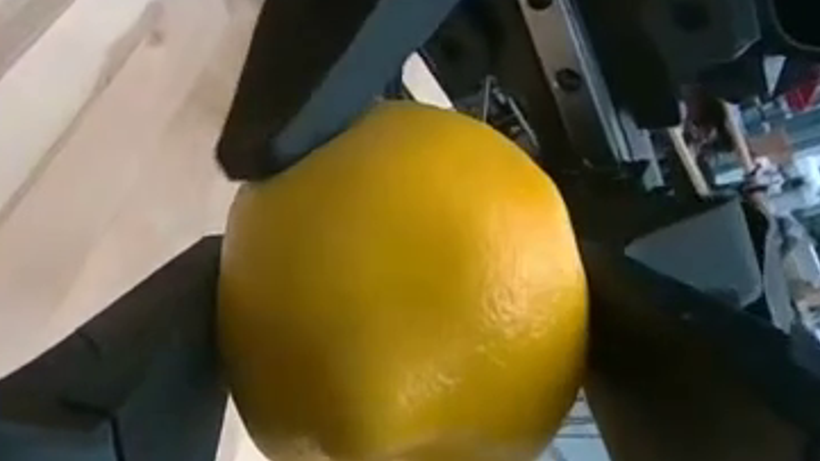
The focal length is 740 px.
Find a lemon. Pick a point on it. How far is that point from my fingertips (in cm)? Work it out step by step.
Where the fingertips would meet: pixel (408, 267), depth ≈ 10.9 cm
Lemon: pixel (403, 285), depth ≈ 8.0 cm
Ahead = object depth - fingertip depth = 8.0 - 10.9 = -2.9 cm
Right of the fingertips ≈ -0.3 cm
Down from the fingertips ≈ -0.3 cm
Straight-line distance = √(ahead² + right² + down²) = √((-2.9)² + (-0.3)² + (-0.3)²) = 2.9 cm
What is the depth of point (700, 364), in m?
0.07
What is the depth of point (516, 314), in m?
0.08
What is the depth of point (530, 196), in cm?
8.9
